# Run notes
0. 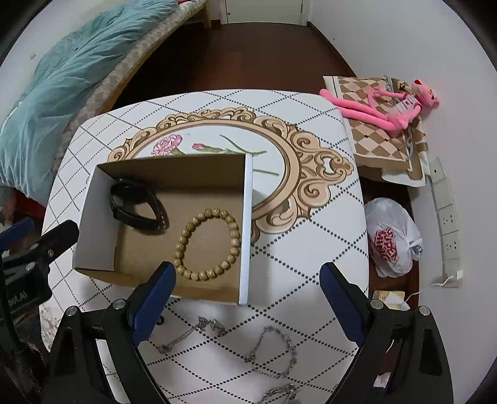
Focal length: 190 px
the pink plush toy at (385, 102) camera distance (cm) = 54
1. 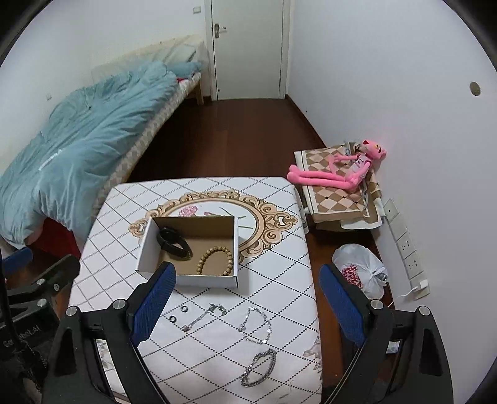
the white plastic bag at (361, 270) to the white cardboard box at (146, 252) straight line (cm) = 70
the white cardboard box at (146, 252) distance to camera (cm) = 32
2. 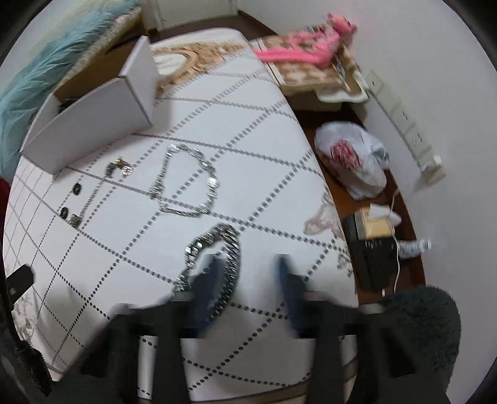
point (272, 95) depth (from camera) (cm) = 18
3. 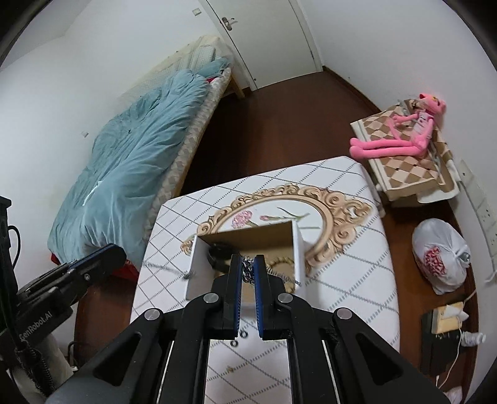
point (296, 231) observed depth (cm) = 26
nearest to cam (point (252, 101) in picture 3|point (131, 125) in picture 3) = point (131, 125) in picture 3
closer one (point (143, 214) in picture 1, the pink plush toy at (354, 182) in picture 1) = point (143, 214) in picture 1
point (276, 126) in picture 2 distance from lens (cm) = 17
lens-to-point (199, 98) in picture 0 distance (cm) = 28
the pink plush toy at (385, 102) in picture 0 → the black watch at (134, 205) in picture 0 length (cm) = 90
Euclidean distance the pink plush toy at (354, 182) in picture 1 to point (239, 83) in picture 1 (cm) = 200
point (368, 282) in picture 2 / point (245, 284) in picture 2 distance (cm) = 58
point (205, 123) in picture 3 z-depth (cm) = 97
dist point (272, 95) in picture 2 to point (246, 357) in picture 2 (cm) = 24
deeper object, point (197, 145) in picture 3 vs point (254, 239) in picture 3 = point (197, 145) in picture 3
